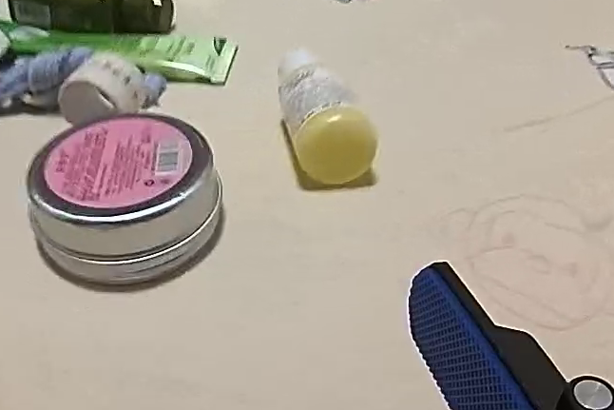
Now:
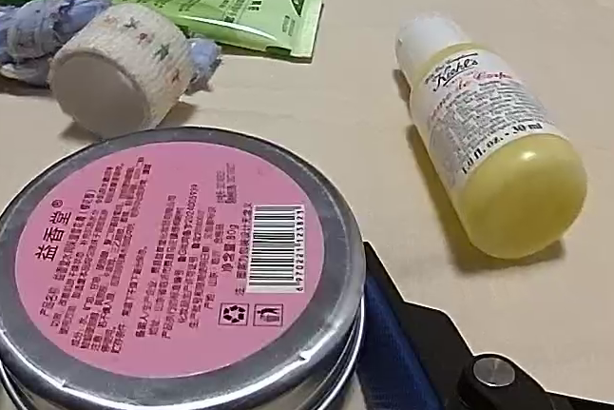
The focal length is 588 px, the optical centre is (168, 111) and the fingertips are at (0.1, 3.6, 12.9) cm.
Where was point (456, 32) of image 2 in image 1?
[310, 57]
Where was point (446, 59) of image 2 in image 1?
[298, 72]
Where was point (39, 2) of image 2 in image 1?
[47, 53]
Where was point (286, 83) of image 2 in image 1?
[207, 99]
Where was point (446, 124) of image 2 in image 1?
[291, 109]
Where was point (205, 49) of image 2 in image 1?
[154, 80]
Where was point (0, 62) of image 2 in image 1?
[22, 93]
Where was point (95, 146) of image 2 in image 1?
[81, 126]
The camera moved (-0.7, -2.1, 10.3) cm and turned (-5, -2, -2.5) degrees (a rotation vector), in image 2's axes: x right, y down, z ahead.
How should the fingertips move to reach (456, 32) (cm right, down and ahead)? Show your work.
Match in image 1: (310, 57)
Lens distortion: too large to triangulate
Depth by eye ≈ 15.1 cm
Right of the camera ≈ 8.1 cm
Down from the camera ≈ -2.2 cm
Offset = (right, down, depth) − fingertips = (8.1, -2.2, 15.1) − (0.1, 3.6, 12.9) = (8.0, -5.8, 2.2) cm
Between the fingers? no
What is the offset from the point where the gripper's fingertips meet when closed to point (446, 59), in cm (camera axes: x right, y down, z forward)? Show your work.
Match in image 1: (298, 72)
Lens distortion: too large to triangulate
Depth by eye ≈ 13.8 cm
Right of the camera ≈ 7.1 cm
Down from the camera ≈ -1.3 cm
Offset = (right, down, depth) − fingertips = (7.1, -1.3, 13.8) − (0.1, 3.6, 12.9) = (7.0, -4.9, 0.9) cm
Between the fingers? no
